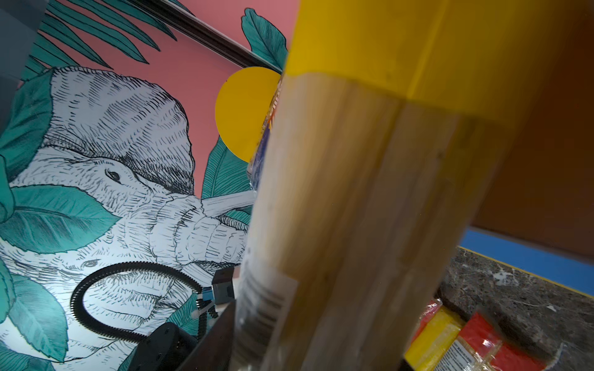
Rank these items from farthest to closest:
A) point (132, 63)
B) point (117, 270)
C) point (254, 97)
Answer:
point (117, 270) → point (132, 63) → point (254, 97)

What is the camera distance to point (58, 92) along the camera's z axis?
462 mm

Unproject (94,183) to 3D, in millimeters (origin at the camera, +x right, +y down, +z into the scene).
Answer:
(-489, -17, 508)

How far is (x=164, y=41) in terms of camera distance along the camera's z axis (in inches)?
20.24

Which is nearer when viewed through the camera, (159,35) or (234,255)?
(159,35)

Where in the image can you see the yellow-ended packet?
(353, 198)

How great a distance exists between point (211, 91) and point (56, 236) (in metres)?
0.502

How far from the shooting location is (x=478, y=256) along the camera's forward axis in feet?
1.325

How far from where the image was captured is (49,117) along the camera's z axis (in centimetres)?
46.1

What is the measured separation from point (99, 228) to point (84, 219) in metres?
0.037

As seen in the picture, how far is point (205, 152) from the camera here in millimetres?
587

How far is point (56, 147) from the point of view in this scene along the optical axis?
47.2 cm

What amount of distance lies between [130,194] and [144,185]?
0.119ft

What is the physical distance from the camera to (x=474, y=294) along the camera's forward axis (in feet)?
1.288

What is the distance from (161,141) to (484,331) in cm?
76.3

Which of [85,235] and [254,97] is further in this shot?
[85,235]

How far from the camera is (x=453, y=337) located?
0.376 m

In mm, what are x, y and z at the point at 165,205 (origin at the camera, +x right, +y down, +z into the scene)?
(-354, 38, 572)
